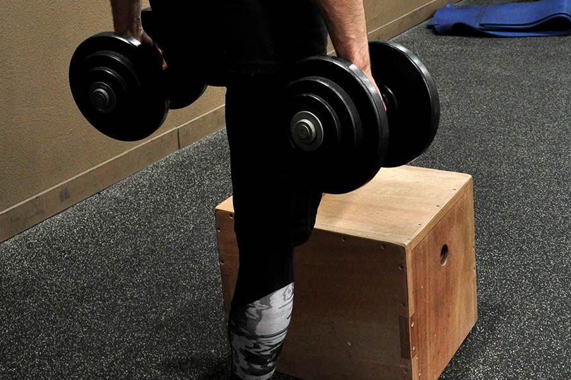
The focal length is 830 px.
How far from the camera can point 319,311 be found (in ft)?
5.41

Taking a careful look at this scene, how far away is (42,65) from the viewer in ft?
8.06

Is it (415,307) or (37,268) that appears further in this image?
(37,268)

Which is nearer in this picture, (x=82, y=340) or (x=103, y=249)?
(x=82, y=340)

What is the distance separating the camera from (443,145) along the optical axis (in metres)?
2.84

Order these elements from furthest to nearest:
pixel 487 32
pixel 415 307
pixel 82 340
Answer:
pixel 487 32 > pixel 82 340 > pixel 415 307

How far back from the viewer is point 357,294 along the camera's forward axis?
1579 mm

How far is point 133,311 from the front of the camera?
6.62 feet

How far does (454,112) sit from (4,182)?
1642 mm

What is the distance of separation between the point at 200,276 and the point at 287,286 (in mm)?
871

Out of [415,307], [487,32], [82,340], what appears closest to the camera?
[415,307]

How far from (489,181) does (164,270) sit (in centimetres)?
104

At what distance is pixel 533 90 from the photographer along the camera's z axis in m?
3.32

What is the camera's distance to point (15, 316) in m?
2.03

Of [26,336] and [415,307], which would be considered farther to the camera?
[26,336]

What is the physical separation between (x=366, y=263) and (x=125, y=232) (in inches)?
41.8

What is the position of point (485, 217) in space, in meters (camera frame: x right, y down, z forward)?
(0.56, 0.08, 2.32)

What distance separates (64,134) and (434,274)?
140 cm

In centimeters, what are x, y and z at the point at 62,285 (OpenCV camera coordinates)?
(-58, 25, 216)

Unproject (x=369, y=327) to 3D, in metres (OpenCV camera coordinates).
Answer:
(0.16, 0.26, 1.59)

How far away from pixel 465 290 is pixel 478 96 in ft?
5.54

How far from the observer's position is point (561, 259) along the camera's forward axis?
2082mm

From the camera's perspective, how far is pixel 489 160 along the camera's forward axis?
2.70 m
